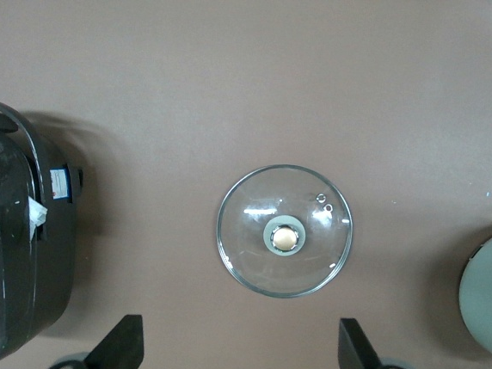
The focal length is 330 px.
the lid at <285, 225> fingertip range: 38.8 cm.
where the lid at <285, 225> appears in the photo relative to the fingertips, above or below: Above.
